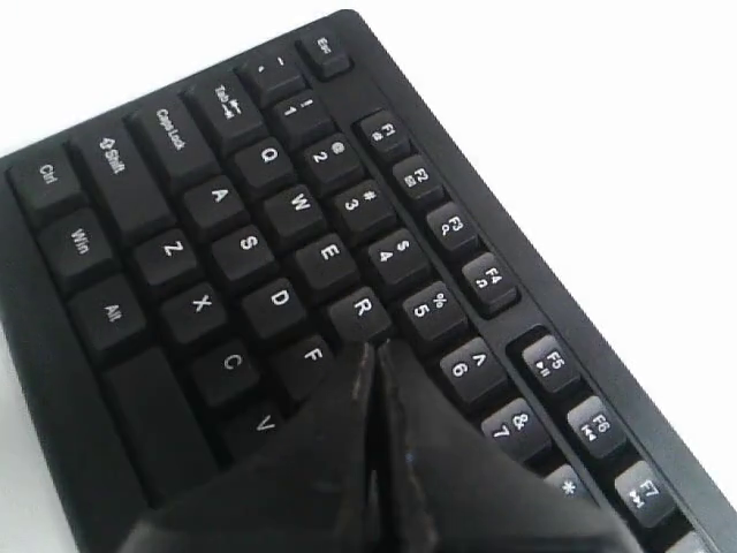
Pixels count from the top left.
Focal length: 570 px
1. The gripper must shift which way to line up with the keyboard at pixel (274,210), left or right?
Left
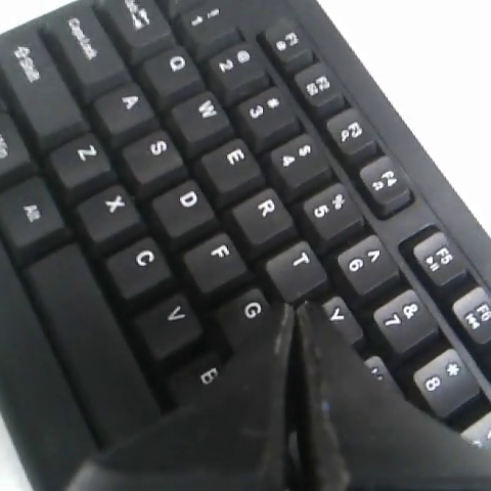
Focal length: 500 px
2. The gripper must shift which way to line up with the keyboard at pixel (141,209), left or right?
Left
